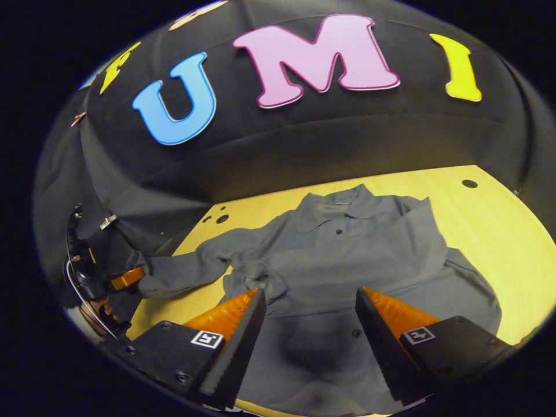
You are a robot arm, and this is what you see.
The distance from the camera to point column 439, row 220 is 296 mm.
The image puts the button placket at column 339, row 233 at a depth of 378 mm.
The segment joining point column 332, row 296 and point column 150, row 227 has a length of 712 mm.
Measured from the camera, point column 346, row 168 is 520 mm away.
Looking through the camera, point column 182, row 178 is about 581 mm away.
Point column 376, row 266 is at a depth of 258 mm.
